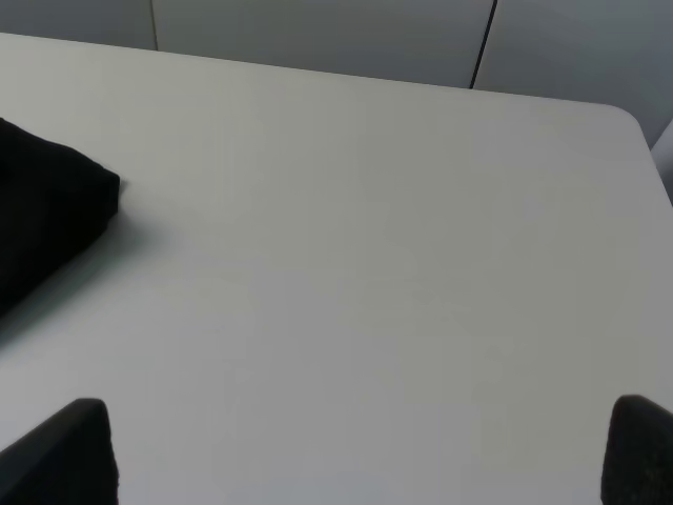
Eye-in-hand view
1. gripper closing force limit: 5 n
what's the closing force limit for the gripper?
the gripper's closing force is limited to 5 n.
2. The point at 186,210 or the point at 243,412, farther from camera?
Of the point at 186,210 and the point at 243,412, the one sitting further away is the point at 186,210.
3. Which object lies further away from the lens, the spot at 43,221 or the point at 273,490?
Seen from the camera, of the spot at 43,221 and the point at 273,490 the further one is the spot at 43,221.
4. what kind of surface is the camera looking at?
it's a plain, light-colored tabletop with grey panels behind it.
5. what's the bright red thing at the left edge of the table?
it's black, not red
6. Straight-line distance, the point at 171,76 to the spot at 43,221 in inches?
Straight-line distance, the point at 171,76 to the spot at 43,221: 7.8 in.
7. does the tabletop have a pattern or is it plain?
plain and smooth, no pattern
